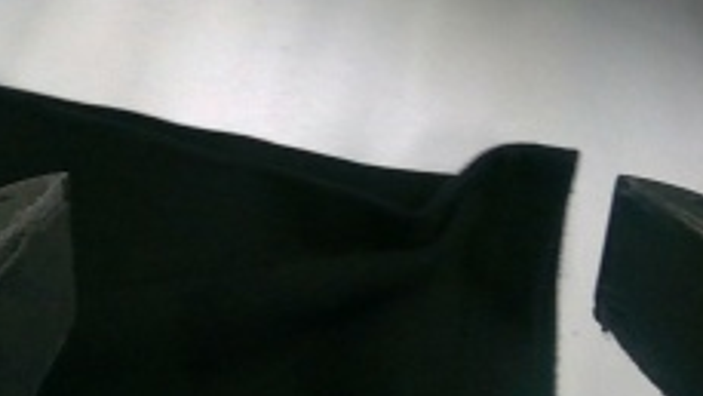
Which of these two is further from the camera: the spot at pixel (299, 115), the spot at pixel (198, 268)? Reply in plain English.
Checking the spot at pixel (299, 115) against the spot at pixel (198, 268), the farther from the camera turns out to be the spot at pixel (299, 115).

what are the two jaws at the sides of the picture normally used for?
they're normally used for gripping and picking things up.

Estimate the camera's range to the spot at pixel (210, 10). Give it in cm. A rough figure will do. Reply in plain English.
The camera sees the spot at pixel (210, 10) at a depth of 21 cm.

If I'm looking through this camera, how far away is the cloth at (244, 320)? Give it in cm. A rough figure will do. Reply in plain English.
The depth of the cloth at (244, 320) is 17 cm.

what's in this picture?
a piece of dark fabric with a folded, raised corner lies on a whitish surface, with a dark gripper jaw on either side.

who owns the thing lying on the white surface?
i can't tell who owns it from a photo.

